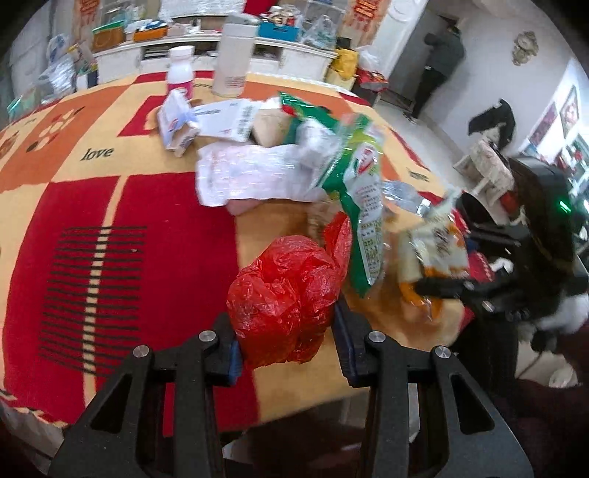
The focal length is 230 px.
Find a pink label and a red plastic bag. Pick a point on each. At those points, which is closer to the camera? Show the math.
Pink label: at (184, 86), depth ~ 29.1 cm
Red plastic bag: at (281, 299), depth ~ 9.1 cm
Comparison: 9.1 < 29.1
Answer: red plastic bag
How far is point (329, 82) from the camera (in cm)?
156.7
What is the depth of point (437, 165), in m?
1.759
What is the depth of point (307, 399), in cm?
14.2
